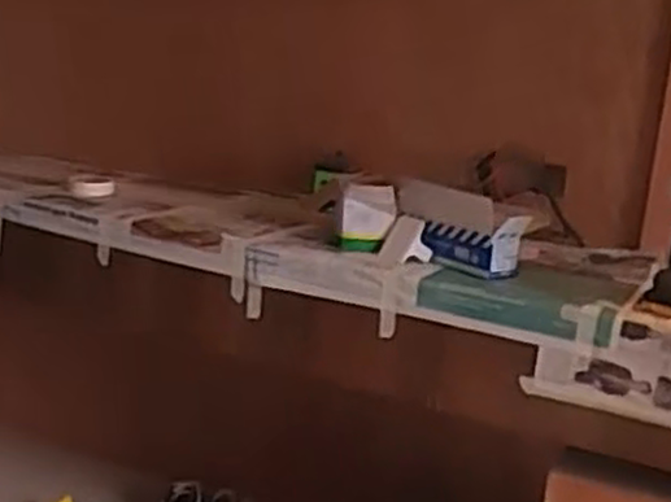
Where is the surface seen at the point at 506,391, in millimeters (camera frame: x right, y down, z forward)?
(254, 208, 1407)

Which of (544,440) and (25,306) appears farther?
(25,306)

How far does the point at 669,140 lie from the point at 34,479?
1544 millimetres

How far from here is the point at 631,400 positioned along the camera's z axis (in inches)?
52.30

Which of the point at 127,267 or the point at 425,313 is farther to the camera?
the point at 127,267

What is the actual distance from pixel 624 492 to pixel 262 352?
0.621 meters

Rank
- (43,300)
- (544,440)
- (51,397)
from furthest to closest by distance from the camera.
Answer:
(51,397) > (43,300) > (544,440)

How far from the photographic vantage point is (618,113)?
1785 mm

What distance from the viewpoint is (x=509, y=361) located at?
4.584 ft

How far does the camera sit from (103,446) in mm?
2125

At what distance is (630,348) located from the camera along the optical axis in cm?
131.9

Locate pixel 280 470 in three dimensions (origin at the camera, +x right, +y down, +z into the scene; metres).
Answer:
(-0.112, 0.448, 1.918)

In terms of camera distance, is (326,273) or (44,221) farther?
(44,221)

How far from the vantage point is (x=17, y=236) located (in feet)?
5.629

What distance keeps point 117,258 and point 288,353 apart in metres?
0.353

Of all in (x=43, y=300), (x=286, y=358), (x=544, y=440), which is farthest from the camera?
(x=43, y=300)

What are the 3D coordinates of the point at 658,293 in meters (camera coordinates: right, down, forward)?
(0.466, 0.062, 1.376)

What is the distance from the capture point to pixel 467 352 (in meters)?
1.422

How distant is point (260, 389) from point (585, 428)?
1.964 feet

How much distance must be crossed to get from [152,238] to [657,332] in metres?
0.834

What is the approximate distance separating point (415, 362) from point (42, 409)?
1045mm

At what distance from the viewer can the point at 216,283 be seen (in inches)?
62.71

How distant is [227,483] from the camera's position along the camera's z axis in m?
2.021
